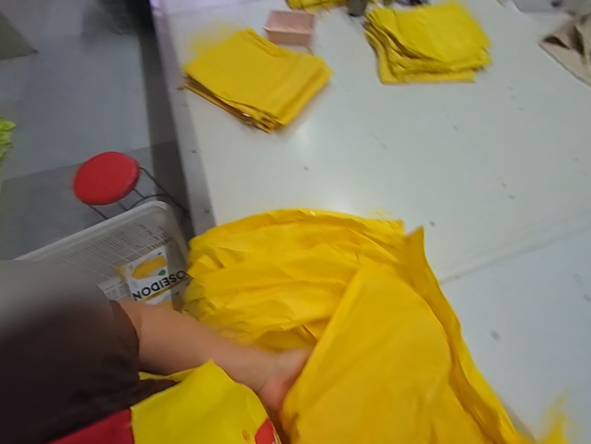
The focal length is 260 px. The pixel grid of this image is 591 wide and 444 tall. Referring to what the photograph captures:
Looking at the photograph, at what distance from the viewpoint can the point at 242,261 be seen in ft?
1.647

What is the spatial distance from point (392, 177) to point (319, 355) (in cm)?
47.9

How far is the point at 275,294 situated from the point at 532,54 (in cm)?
110.1

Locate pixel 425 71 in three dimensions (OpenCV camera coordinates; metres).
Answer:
(0.405, -0.467, 0.796)

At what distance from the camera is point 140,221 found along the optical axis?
3.639ft

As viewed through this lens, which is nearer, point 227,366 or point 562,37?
point 227,366

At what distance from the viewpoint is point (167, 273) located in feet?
3.983

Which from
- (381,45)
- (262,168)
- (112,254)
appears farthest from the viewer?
(112,254)

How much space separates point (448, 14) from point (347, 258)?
36.17 inches

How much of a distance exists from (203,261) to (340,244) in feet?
0.912

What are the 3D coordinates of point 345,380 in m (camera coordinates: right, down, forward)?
(0.072, 0.226, 0.366)

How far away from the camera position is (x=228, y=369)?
1.205ft

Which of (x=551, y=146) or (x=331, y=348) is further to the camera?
(x=551, y=146)

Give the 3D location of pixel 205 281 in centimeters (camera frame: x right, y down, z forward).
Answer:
(-17.1, 11.2, 48.5)

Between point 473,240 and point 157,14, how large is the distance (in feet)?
4.267

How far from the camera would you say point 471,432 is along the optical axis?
1.301 feet

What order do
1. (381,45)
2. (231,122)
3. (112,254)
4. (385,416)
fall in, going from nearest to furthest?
1. (385,416)
2. (231,122)
3. (381,45)
4. (112,254)

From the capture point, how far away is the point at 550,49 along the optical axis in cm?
83.7

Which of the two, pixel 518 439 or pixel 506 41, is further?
pixel 506 41

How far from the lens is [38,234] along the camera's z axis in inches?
58.44

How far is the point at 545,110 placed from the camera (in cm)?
72.2

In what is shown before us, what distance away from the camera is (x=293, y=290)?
472mm

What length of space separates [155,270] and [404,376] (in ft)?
3.854
